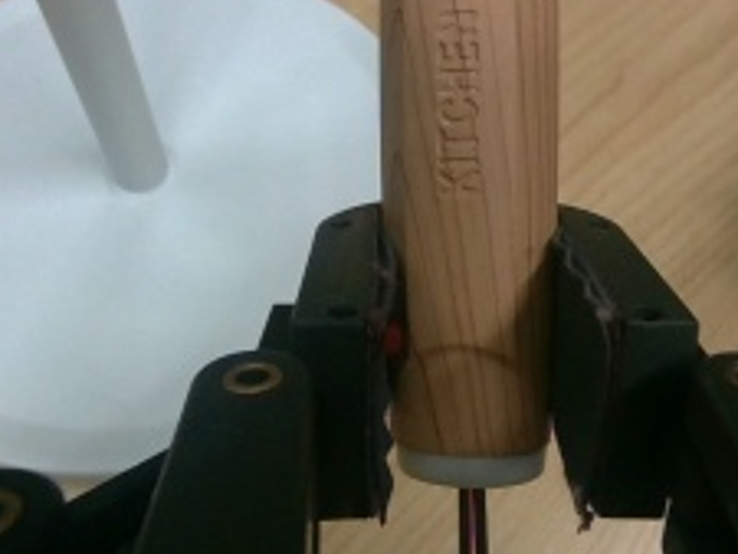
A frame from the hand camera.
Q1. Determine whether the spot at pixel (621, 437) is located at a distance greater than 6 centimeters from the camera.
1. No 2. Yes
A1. 2

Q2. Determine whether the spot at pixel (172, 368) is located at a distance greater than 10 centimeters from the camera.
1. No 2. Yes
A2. 2

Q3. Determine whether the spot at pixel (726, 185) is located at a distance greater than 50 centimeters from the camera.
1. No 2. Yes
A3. 1

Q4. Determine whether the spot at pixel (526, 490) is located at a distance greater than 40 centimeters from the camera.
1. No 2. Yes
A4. 1

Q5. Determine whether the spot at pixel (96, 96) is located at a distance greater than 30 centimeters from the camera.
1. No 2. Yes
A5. 1

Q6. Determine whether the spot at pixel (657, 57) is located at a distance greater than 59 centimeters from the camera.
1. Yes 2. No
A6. 2

